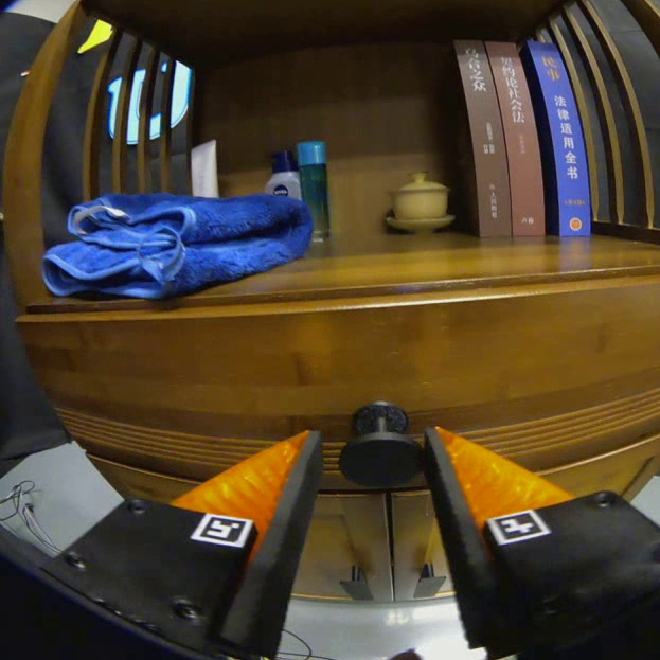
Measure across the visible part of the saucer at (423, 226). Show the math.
True size ≈ 7.6 cm
Edge pixels: (388, 224), (449, 224)
Apparent size = 449 - 388 = 61 px
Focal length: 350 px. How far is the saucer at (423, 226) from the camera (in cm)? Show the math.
Distance from the camera = focal length * true size / apparent size = 350 * 7.6 / 61 = 43.6 cm
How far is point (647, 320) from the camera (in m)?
0.14
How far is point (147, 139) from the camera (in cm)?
33.2
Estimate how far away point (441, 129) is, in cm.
46.3
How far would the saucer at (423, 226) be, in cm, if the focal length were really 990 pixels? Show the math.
Distance from the camera = focal length * true size / apparent size = 990 * 7.6 / 61 = 123.3 cm
